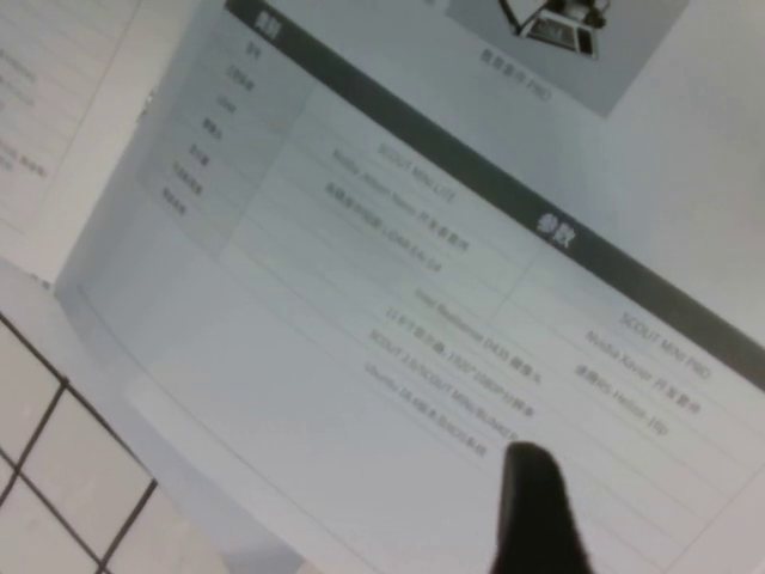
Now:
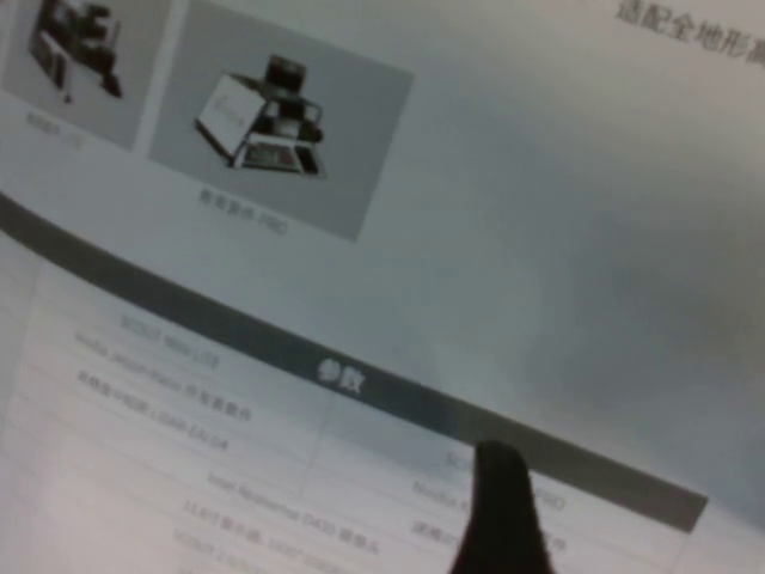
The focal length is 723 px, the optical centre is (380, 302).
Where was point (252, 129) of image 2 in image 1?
[544, 6]
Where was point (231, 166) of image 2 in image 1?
[517, 34]
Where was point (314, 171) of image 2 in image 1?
[589, 52]
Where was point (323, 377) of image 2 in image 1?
[540, 228]
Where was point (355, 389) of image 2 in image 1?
[565, 243]
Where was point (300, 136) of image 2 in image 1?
[585, 21]
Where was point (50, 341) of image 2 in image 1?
[304, 150]
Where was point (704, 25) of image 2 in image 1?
out of view
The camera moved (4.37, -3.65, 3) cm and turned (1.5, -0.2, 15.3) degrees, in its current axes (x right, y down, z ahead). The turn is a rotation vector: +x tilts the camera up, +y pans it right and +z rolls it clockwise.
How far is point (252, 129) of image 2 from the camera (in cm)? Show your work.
Match in image 1: (544, 6)
Lens distortion: small
Without the rotation = (544, 6) rotated by (-1.5, 0.2, -15.3) degrees = (464, -5)
Disparity in x = 464 − 252 = 212 px
Pixels from centre = 464 − 380 = 84 px
Depth = (focal length × move right − pixels from centre × move ahead) ÷ disparity = (723 × 4.37 − 84 × 3) ÷ 212 = (3159.51 − 252) ÷ 212 = 2907.51 ÷ 212 = 13.7 cm
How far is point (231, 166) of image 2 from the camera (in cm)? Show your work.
Match in image 1: (517, 34)
Lens distortion: small
Without the rotation = (517, 34) rotated by (-1.5, 0.2, -15.3) degrees = (446, 28)
Disparity in x = 446 − 231 = 215 px
Pixels from centre = 446 − 380 = 66 px
Depth = (focal length × move right − pixels from centre × move ahead) ÷ disparity = (723 × 4.37 − 66 × 3) ÷ 215 = (3159.51 − 198) ÷ 215 = 2961.51 ÷ 215 = 13.8 cm
